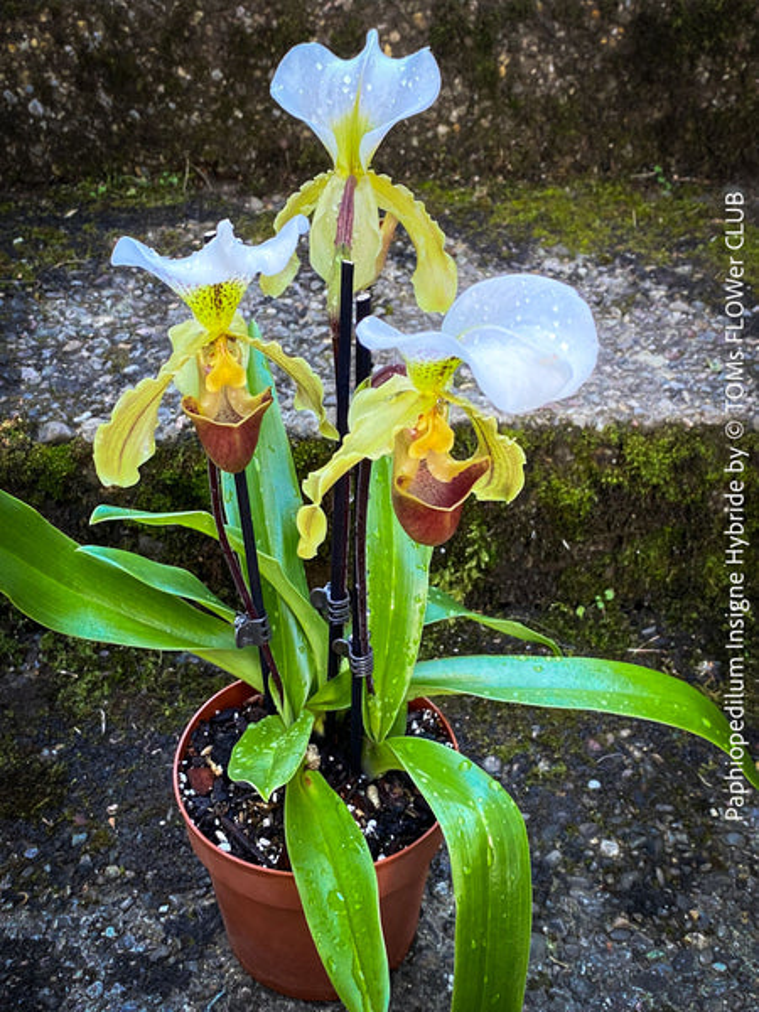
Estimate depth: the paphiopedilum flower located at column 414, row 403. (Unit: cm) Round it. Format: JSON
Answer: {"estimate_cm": 52}
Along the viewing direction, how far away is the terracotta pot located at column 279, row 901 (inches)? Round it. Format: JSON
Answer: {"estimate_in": 23}
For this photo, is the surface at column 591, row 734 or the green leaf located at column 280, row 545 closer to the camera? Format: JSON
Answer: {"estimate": "green leaf located at column 280, row 545"}
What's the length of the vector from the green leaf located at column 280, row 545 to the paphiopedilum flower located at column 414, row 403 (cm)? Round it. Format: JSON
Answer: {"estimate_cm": 15}
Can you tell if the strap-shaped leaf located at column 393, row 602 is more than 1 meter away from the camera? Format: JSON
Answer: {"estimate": false}
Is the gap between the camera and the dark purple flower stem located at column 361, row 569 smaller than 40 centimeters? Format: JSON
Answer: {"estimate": false}
